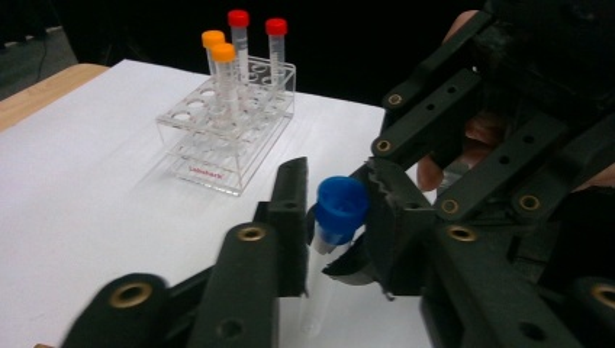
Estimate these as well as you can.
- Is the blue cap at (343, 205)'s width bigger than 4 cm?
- No.
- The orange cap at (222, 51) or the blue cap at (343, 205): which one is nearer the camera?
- Should be the blue cap.
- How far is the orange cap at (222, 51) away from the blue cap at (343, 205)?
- Estimated: 24 cm.
